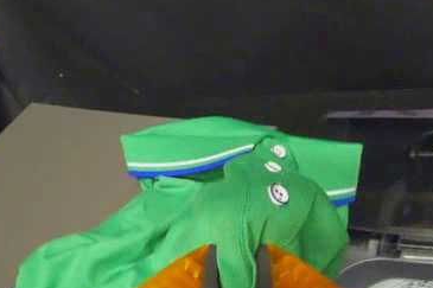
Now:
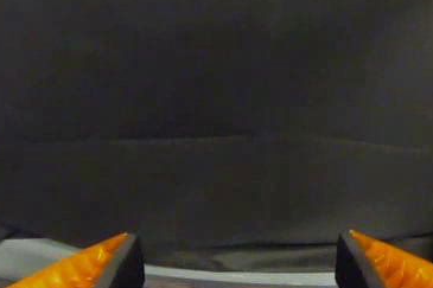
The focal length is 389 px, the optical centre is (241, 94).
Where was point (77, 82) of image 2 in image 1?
[316, 42]
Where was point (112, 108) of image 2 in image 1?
[344, 64]
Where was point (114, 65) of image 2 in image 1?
[351, 28]
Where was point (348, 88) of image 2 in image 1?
out of view
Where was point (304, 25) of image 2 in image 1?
out of view
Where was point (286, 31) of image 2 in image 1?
out of view
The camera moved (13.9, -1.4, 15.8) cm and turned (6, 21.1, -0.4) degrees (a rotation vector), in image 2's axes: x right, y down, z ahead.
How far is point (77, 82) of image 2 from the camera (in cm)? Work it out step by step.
Same point in image 1: (316, 42)
Lens distortion: too large to triangulate
Depth ≈ 60.7 cm
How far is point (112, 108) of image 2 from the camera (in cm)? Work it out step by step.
Same point in image 1: (344, 64)
Lens distortion: too large to triangulate
Depth ≈ 64.3 cm
